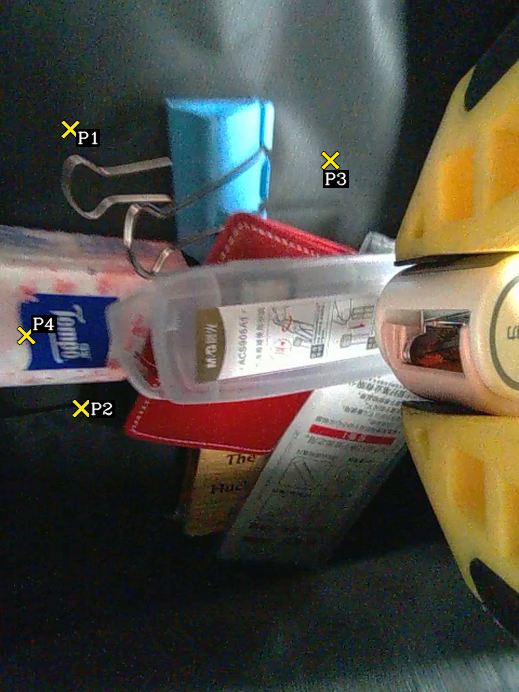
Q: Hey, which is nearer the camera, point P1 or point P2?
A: point P1
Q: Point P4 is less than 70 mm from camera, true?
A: no
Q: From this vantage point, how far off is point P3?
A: 186 mm
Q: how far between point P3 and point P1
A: 105 mm
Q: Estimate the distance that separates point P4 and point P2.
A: 91 mm
